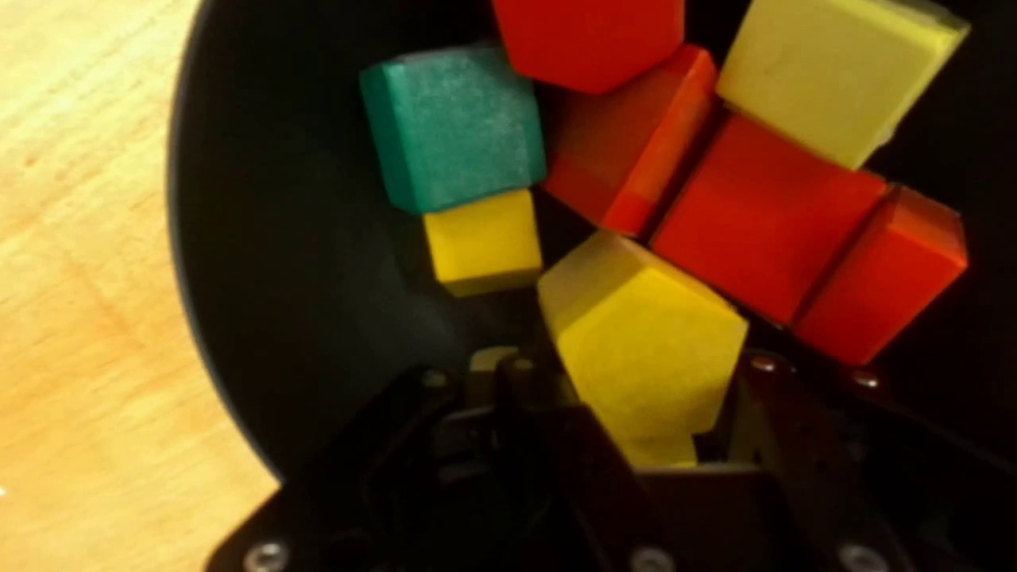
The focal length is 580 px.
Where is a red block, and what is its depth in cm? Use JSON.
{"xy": [771, 207], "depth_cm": 12.3}
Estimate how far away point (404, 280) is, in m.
0.163
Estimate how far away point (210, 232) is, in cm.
11.9
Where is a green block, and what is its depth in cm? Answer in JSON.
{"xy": [450, 102], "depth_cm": 12.3}
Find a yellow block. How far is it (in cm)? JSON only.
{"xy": [647, 332], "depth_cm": 12.1}
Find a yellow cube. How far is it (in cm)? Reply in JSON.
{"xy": [481, 233], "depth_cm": 14.4}
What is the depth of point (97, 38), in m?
0.158
